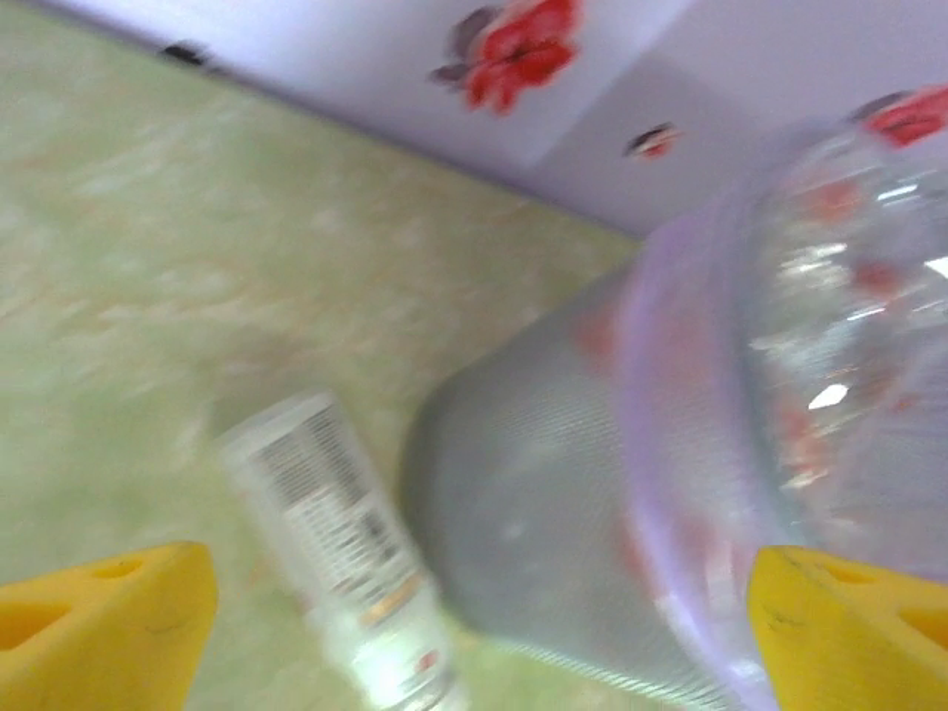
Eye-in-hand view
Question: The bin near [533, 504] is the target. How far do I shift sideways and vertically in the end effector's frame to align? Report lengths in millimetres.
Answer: Right by 24 mm, then down by 120 mm.

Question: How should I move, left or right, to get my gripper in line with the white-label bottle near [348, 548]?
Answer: Left.

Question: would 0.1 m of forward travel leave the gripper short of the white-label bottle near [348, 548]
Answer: Yes.

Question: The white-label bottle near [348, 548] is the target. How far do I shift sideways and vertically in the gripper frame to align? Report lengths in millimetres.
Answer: Left by 68 mm, then down by 160 mm.

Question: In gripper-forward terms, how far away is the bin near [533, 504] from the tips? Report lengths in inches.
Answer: 5.3 in.

